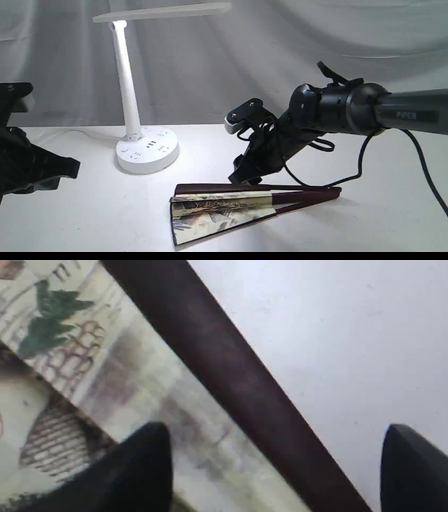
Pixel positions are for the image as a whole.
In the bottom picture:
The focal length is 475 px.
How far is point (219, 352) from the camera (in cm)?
18.8
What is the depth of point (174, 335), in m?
0.19
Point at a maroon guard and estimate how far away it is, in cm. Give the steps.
Location: (198, 337)
Endpoints: (200, 381), (247, 342)
Apparent size = sqrt((247 - 200)**2 + (381 - 342)**2) = 61 px
Physical size ~ 2.4 cm
Distance from the camera = focal length * physical size / apparent size = 475 * 2.4 / 61 = 18.7 cm
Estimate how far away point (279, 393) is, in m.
0.19
